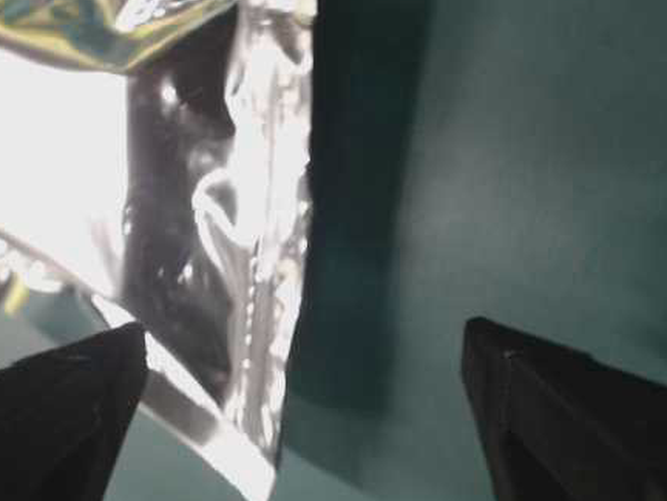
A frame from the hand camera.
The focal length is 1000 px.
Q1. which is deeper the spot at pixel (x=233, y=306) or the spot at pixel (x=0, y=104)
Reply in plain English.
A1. The spot at pixel (x=0, y=104) is more distant.

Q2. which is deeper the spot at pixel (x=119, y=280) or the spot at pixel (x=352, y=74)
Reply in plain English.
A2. The spot at pixel (x=119, y=280) is more distant.

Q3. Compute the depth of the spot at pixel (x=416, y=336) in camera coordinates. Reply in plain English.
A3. The spot at pixel (x=416, y=336) sits about 0.206 m away.

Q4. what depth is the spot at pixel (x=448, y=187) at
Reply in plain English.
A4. 0.195 m, roughly.

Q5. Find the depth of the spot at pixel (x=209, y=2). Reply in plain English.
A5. That's 0.224 m.

